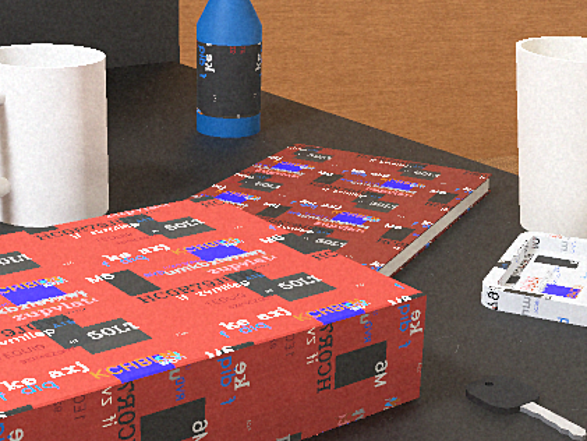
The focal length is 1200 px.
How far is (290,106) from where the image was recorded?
3.400 ft

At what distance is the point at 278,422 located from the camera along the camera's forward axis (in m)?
0.472

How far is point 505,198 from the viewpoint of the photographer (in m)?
0.804

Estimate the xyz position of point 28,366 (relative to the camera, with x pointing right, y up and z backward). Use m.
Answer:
(-0.094, -0.052, -0.429)

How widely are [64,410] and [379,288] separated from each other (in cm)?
15.7

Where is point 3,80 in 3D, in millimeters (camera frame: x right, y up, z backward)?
(-165, 80, -696)

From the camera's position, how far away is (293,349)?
1.530ft

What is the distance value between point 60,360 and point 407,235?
299 millimetres

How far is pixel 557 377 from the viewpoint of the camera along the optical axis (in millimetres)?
546

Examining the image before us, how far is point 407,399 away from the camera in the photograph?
0.517 metres

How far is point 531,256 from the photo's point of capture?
2.264 ft

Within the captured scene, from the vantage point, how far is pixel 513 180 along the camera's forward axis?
2.775ft

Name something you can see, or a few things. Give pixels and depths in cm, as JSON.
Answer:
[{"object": "mug", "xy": [38, 134], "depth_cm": 70.3}, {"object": "cup", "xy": [580, 130], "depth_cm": 69.5}, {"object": "tray", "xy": [565, 279], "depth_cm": 65.6}, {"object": "key", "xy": [517, 401], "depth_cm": 51.5}]
